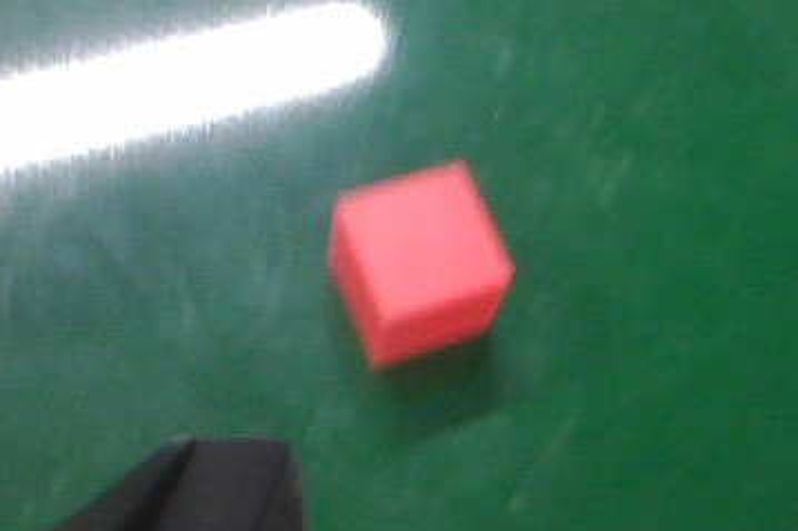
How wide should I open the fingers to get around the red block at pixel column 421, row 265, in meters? It measures about 0.047m.
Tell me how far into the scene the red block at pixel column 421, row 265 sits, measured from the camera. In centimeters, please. About 27.5cm.
